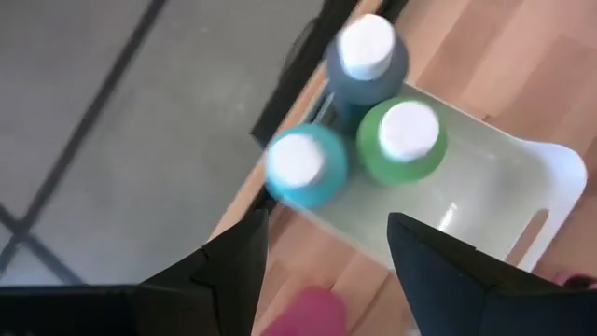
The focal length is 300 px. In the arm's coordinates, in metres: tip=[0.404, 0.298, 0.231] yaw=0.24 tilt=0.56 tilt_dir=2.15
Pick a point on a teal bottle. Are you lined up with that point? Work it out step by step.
Teal bottle: pixel (306, 167)
Spot straight below the gripper: (354, 225)
Error right in the picture ≈ -0.015 m
Error up in the picture ≈ 0.028 m
Picture right, in the arm's axes = (cos(yaw), sin(yaw)) = (cos(0.24), sin(0.24)) = (0.971, 0.238)
Picture up, in the arm's axes = (-sin(yaw), cos(yaw)) = (-0.238, 0.971)
Move = error right · picture right + error up · picture up = -0.015 · (0.971, 0.238) + 0.028 · (-0.238, 0.971) = (-0.021, 0.024) m
Goal = tip + move = (0.404, 0.298) + (-0.021, 0.024) = (0.383, 0.322) m
Length of the move = √((-0.021)² + 0.024²) = 0.032 m
Lined up (within 0.02 m)? 0.032 ≥ 0.02, so no
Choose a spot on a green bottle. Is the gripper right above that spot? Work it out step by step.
Green bottle: pixel (401, 140)
Spot straight below the gripper: (354, 225)
Error right in the picture ≈ 0.031 m
Error up in the picture ≈ 0.039 m
Picture right, in the arm's axes = (cos(yaw), sin(yaw)) = (cos(0.24), sin(0.24)) = (0.971, 0.238)
Picture up, in the arm's axes = (-sin(yaw), cos(yaw)) = (-0.238, 0.971)
Move = error right · picture right + error up · picture up = 0.031 · (0.971, 0.238) + 0.039 · (-0.238, 0.971) = (0.021, 0.045) m
Goal = tip + move = (0.404, 0.298) + (0.021, 0.045) = (0.425, 0.343) m
Length of the move = √(0.021² + 0.045²) = 0.050 m
Lined up (within 0.02 m)? 0.050 ≥ 0.02, so no
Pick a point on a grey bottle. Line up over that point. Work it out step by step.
Grey bottle: pixel (367, 61)
Spot straight below the gripper: (354, 225)
Error right in the picture ≈ 0.017 m
Error up in the picture ≈ 0.080 m
Picture right, in the arm's axes = (cos(yaw), sin(yaw)) = (cos(0.24), sin(0.24)) = (0.971, 0.238)
Picture up, in the arm's axes = (-sin(yaw), cos(yaw)) = (-0.238, 0.971)
Move = error right · picture right + error up · picture up = 0.017 · (0.971, 0.238) + 0.080 · (-0.238, 0.971) = (-0.003, 0.082) m
Goal = tip + move = (0.404, 0.298) + (-0.003, 0.082) = (0.401, 0.380) m
Length of the move = √((-0.003)² + 0.082²) = 0.082 m
Lined up before the move (within 0.02 m)? 0.082 ≥ 0.02, so no
